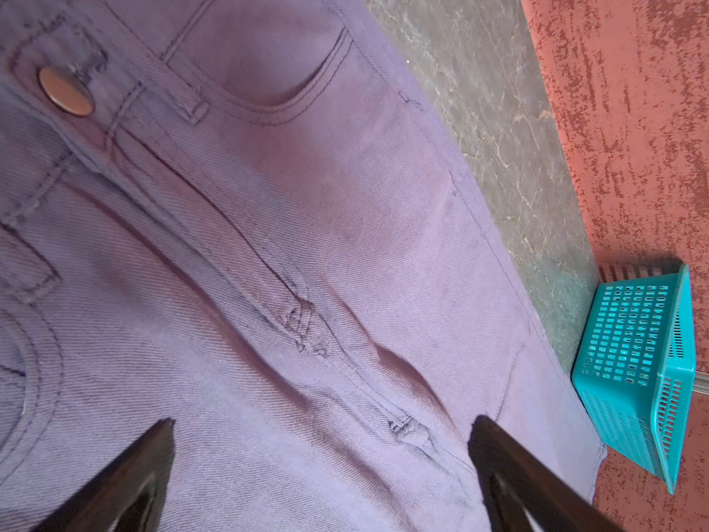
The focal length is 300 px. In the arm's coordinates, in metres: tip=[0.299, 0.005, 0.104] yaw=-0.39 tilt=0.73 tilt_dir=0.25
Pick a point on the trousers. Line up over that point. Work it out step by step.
Trousers: pixel (268, 221)
Spot straight below the gripper: (230, 352)
Error right in the picture ≈ 0.024 m
Error up in the picture ≈ 0.069 m
Picture right, in the arm's axes = (cos(yaw), sin(yaw)) = (cos(-0.39), sin(-0.39)) = (0.925, -0.380)
Picture up, in the arm's axes = (-sin(yaw), cos(yaw)) = (0.380, 0.925)
Move = error right × picture right + error up × picture up = 0.024 × (0.925, -0.380) + 0.069 × (0.380, 0.925) = (0.048, 0.055) m
New position = tip + move = (0.299, 0.005) + (0.048, 0.055) = (0.347, 0.060) m
Length of the move = √(0.048² + 0.055²) = 0.073 m
Lined up before moving (within 0.02 m)? 0.073 ≥ 0.02, so no
